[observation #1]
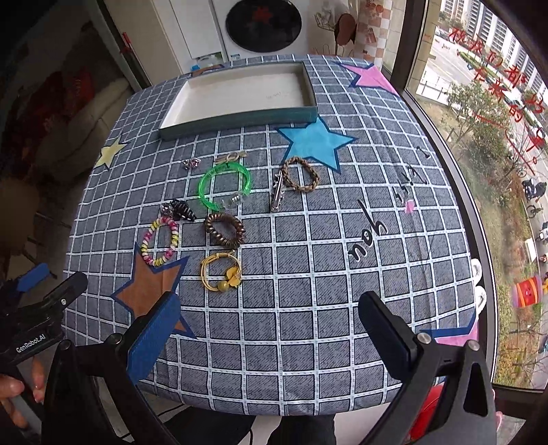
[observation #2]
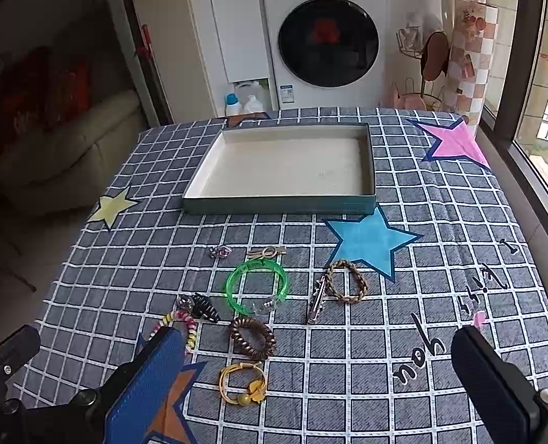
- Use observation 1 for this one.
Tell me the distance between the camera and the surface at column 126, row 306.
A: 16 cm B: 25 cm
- B
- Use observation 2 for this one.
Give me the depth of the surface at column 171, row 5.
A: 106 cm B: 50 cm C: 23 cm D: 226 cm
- A
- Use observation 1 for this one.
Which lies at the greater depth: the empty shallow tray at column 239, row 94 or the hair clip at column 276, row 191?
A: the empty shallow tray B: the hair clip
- A
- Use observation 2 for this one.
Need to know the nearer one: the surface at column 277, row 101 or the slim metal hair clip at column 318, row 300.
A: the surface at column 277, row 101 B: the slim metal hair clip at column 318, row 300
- B
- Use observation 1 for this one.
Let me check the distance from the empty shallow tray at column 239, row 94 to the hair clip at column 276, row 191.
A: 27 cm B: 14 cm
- A
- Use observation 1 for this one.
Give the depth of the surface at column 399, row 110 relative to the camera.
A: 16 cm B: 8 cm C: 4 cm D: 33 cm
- D
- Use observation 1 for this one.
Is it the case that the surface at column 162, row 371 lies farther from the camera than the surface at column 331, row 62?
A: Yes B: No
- B
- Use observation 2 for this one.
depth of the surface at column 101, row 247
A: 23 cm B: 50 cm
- B
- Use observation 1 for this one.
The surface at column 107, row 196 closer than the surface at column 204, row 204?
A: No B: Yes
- A
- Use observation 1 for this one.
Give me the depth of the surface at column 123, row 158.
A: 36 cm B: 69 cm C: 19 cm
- A
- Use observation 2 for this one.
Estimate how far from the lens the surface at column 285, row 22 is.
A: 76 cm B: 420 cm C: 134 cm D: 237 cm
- C
